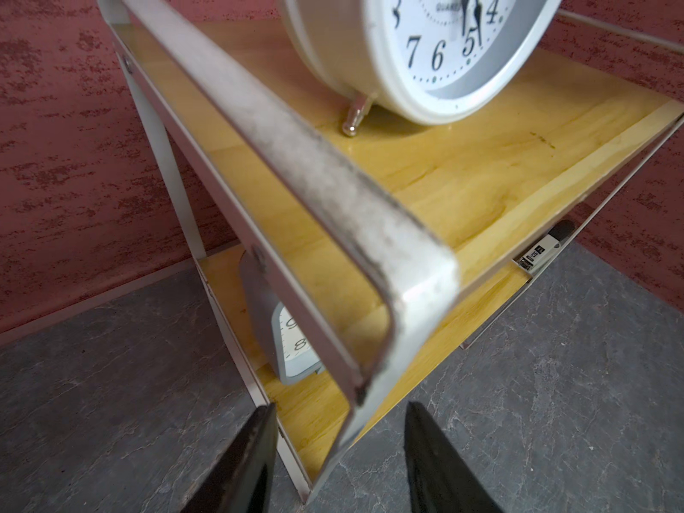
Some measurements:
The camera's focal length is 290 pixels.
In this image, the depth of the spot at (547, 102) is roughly 0.16 meters.
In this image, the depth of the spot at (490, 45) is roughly 0.10 meters.
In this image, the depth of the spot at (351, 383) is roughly 0.05 meters.
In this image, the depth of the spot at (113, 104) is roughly 0.30 meters.
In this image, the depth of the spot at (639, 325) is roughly 0.51 meters.
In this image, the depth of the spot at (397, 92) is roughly 0.08 meters.
